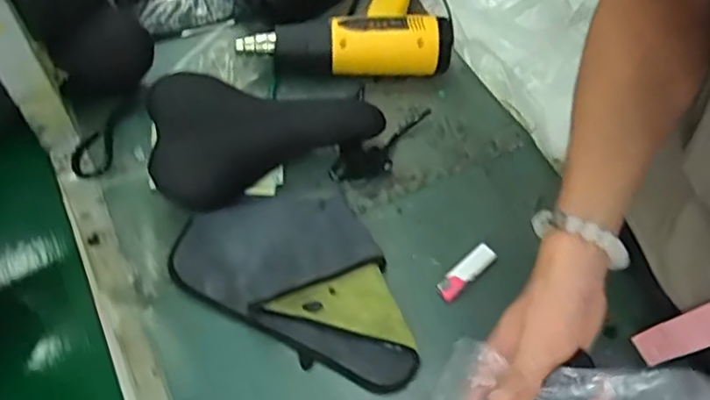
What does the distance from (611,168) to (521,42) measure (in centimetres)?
91.8

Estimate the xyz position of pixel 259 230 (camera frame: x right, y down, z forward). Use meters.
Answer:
(-0.103, 0.033, 0.677)

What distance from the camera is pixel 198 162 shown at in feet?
2.221

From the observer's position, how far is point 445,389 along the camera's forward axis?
44.3cm

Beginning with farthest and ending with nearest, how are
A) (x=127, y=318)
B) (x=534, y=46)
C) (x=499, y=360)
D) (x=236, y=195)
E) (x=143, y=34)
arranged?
(x=534, y=46), (x=143, y=34), (x=236, y=195), (x=127, y=318), (x=499, y=360)

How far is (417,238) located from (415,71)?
224mm

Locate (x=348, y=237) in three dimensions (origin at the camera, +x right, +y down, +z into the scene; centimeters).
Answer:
(-0.7, 4.0, 67.9)

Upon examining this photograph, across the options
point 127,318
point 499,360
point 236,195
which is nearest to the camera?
point 499,360

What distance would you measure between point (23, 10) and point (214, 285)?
347 mm

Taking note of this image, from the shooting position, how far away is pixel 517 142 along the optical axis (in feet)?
2.572

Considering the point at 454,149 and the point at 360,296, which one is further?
the point at 454,149

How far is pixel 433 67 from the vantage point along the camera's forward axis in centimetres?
79.9

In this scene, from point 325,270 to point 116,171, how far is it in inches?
10.68

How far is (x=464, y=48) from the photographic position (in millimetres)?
1187

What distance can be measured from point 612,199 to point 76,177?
22.16 inches

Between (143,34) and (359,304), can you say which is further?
(143,34)

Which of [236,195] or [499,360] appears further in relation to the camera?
[236,195]

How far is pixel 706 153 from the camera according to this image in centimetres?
46.1

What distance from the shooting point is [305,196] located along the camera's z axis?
72.0 cm

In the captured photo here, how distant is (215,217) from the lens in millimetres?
696

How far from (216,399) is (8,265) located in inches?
22.71

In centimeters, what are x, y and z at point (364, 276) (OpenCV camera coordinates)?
(1.0, 8.1, 65.8)

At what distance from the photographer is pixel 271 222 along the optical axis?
2.250 ft
